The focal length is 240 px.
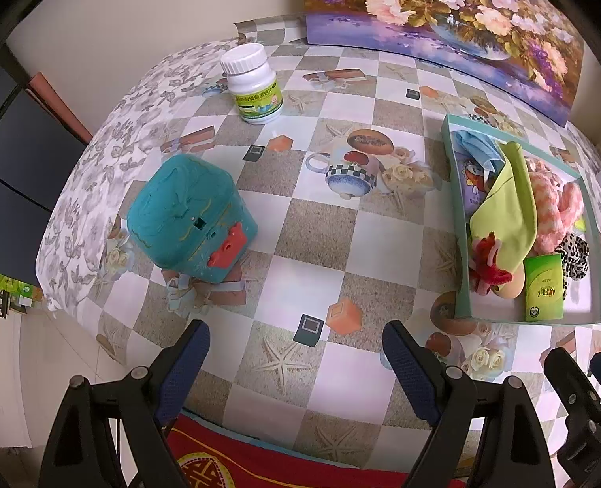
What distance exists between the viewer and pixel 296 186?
24.5 centimetres

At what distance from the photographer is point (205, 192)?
0.496 ft

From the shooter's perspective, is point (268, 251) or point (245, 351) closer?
point (245, 351)

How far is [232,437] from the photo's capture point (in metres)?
0.148

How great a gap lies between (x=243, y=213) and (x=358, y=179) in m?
0.123

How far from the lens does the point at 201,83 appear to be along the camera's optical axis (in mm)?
361

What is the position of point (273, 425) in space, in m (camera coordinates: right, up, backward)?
(-0.023, -0.157, -0.166)

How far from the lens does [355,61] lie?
319mm

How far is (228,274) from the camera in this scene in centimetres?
22.2

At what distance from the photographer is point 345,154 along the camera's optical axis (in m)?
0.250

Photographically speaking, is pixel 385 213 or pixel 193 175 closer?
pixel 193 175

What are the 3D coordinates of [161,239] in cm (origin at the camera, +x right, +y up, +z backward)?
(-9.4, 0.4, -14.4)

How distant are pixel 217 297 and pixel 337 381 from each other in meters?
0.132

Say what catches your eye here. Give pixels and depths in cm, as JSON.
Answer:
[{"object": "white pill bottle", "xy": [254, 89], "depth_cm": 22.8}, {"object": "red latch", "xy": [228, 246], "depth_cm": 18.9}]

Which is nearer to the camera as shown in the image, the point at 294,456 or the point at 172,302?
the point at 294,456

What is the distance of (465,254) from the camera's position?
0.168 m

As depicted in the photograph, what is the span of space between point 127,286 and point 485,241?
37.1 cm

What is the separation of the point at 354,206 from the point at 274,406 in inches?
7.77
